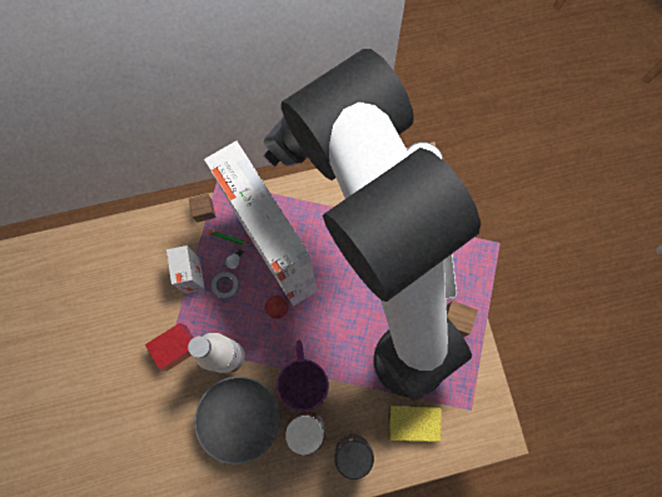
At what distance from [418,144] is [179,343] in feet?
1.813

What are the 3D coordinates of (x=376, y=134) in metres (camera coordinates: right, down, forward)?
(0.045, -0.112, 0.583)

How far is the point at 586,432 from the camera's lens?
161.9 cm

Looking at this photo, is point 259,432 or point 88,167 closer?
point 259,432

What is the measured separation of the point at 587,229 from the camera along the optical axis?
176.2 cm

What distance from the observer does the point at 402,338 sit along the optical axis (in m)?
0.740

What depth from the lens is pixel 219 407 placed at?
3.464 feet

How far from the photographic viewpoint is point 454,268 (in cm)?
111.6

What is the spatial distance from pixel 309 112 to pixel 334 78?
50mm

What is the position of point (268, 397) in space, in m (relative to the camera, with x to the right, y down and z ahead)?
(-0.110, 0.264, 1.042)

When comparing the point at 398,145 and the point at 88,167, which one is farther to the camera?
the point at 88,167

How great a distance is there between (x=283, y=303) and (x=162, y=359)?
0.756 feet

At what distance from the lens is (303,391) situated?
1.062 meters

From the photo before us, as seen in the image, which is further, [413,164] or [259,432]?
[259,432]

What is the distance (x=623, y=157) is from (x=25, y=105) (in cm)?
164.8

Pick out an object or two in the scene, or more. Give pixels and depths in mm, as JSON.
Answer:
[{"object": "block", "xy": [202, 208], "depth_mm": 1114}, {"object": "sponge", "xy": [414, 423], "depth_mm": 1017}, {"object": "box", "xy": [264, 222], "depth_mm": 825}, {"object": "bottle", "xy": [217, 353], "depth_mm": 911}]

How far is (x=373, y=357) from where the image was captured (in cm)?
107.4

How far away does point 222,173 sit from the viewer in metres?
0.843
